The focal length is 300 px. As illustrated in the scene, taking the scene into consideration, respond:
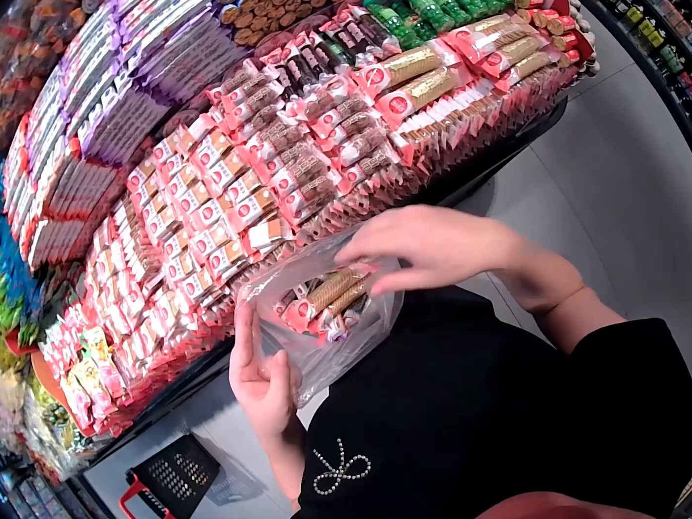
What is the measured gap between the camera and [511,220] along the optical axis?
1176 millimetres

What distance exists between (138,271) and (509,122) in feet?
2.086

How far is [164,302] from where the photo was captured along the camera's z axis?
1.227 feet

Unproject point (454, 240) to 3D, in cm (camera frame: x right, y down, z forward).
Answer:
(7.9, -1.4, 21.2)

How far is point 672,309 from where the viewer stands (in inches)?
37.47

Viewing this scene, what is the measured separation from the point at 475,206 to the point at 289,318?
112.8cm

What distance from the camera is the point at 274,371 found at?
0.252 m

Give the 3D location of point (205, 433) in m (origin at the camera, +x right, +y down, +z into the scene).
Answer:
(-0.947, 1.080, 1.541)

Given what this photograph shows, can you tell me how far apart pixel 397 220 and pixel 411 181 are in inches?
8.36

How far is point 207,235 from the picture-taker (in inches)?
13.66

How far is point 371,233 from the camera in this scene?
9.38 inches

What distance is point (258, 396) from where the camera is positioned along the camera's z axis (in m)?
0.245

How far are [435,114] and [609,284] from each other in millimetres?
1506

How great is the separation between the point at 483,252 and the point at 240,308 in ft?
0.686

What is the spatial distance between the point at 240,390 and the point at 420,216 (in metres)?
0.218

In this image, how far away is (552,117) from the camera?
58.6 centimetres

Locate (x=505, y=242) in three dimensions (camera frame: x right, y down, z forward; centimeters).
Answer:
(12.6, -1.4, 21.6)

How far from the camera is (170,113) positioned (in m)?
0.343

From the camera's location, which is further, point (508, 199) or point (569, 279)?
point (508, 199)
